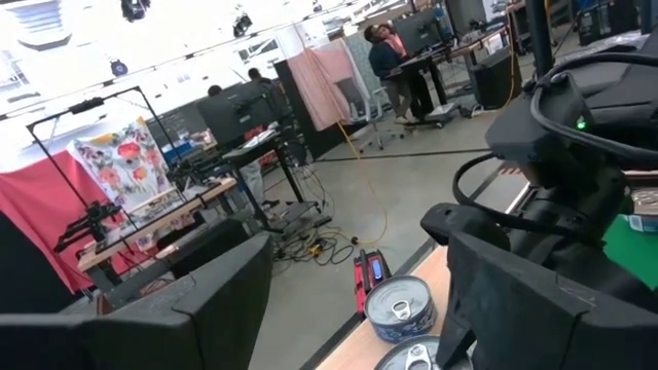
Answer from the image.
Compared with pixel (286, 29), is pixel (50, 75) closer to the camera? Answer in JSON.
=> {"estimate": true}
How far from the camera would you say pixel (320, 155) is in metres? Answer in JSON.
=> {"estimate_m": 5.26}
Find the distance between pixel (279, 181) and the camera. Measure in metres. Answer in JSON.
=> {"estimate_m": 4.83}
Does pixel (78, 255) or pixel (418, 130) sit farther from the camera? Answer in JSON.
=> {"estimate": "pixel (418, 130)"}
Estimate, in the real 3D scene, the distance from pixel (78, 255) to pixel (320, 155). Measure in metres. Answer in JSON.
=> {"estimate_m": 3.42}
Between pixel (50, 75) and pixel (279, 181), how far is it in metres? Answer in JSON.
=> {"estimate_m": 2.82}
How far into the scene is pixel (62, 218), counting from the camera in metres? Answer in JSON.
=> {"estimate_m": 3.49}
